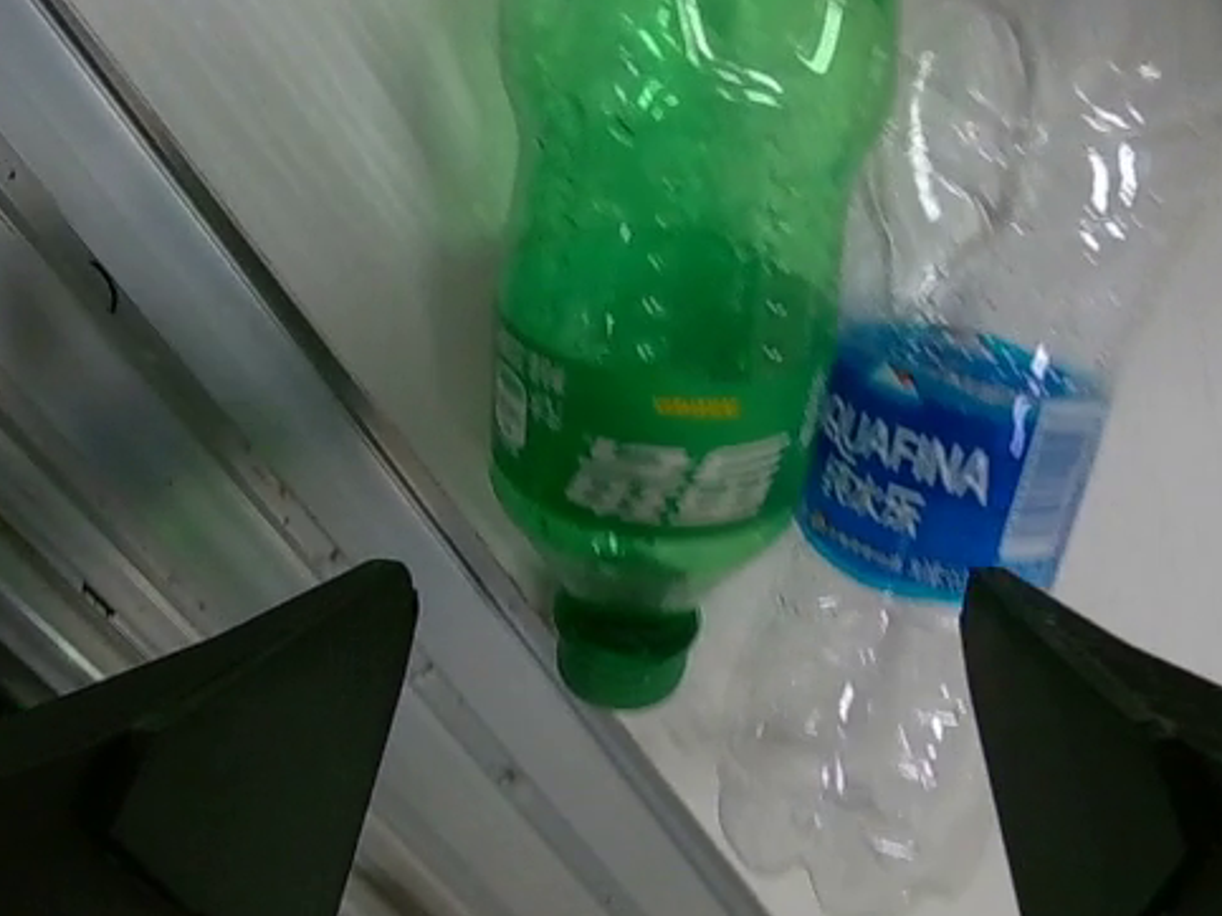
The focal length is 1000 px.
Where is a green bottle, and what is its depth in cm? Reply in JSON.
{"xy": [674, 315], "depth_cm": 15.2}
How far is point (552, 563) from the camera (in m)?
0.195
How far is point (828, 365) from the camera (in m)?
0.178
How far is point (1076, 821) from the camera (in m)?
0.102
